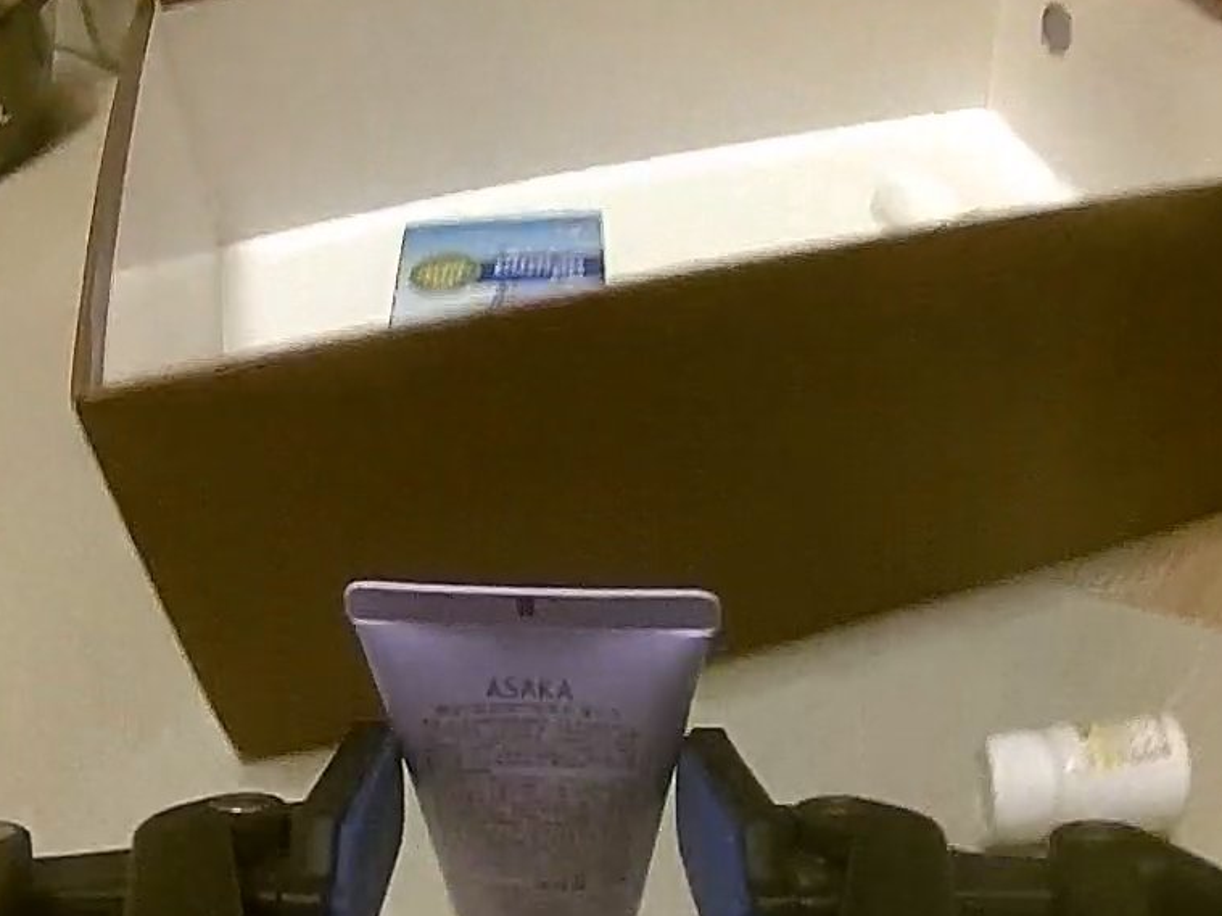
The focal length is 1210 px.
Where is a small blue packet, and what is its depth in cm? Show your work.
Pixel: (503, 266)
Endpoints: (395, 276), (603, 249)
Size in pixels = sqrt((603 - 395)**2 + (276 - 249)**2) = 210 px
Actual size ~ 6.4 cm
Depth = focal length * actual size / size in pixels = 1210 * 6.4 / 210 = 36.9 cm
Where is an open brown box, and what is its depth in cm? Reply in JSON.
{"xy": [736, 424], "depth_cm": 24.5}
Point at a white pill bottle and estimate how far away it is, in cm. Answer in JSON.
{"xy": [1090, 770], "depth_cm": 23.9}
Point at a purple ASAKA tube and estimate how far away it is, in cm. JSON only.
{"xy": [538, 778], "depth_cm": 14.7}
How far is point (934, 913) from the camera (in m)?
0.08
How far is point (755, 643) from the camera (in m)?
0.30
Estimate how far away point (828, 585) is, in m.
0.29
